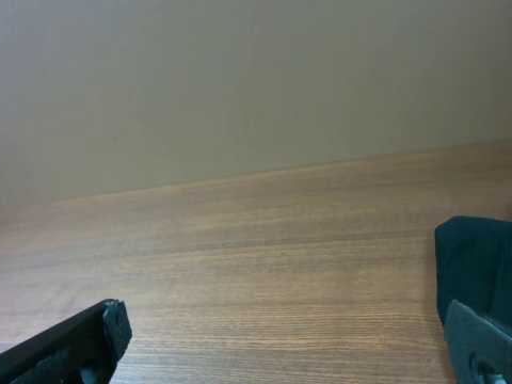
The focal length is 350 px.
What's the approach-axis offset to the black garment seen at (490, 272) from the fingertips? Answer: Roughly 6.4 inches.
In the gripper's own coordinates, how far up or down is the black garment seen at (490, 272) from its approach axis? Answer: It's 4.3 inches down.
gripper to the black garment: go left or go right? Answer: Right, judging by the image.
